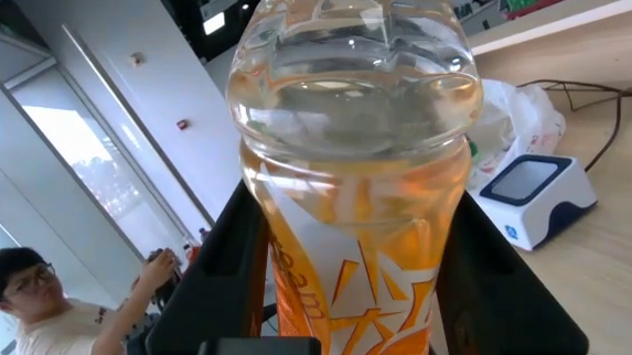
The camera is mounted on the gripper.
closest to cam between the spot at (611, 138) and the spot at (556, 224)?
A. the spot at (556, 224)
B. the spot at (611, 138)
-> A. the spot at (556, 224)
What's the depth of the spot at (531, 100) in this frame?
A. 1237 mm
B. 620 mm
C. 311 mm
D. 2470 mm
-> B. 620 mm
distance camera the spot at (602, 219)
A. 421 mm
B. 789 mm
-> A. 421 mm
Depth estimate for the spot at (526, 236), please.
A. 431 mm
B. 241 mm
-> A. 431 mm
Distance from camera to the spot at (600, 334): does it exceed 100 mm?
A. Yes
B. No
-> A. Yes
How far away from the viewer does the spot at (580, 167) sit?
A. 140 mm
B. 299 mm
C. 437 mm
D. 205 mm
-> C. 437 mm
